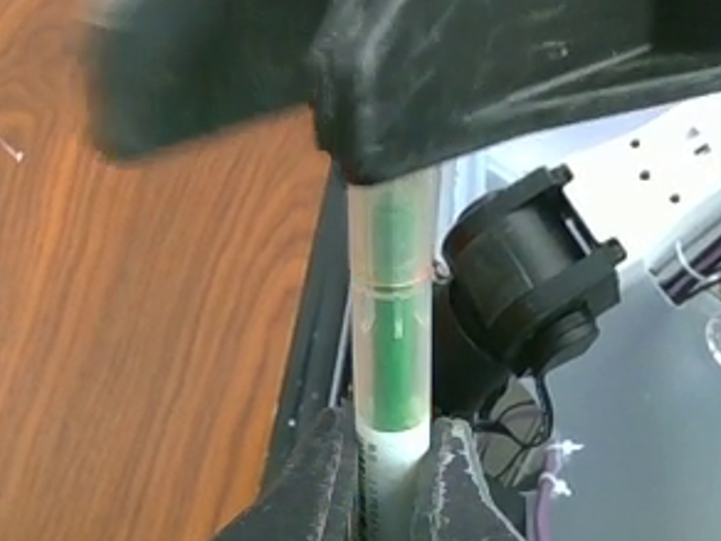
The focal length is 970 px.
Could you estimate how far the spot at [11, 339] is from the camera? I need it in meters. 0.431 meters from the camera.
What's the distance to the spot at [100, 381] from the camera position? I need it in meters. Roughly 0.445 meters from the viewpoint.
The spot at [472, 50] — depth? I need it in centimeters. Looks like 9.0 centimeters.
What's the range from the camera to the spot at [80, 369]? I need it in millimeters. 442 millimeters or so.
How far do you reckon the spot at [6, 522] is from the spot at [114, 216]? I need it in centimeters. ~18.1 centimeters
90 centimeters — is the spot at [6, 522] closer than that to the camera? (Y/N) Y
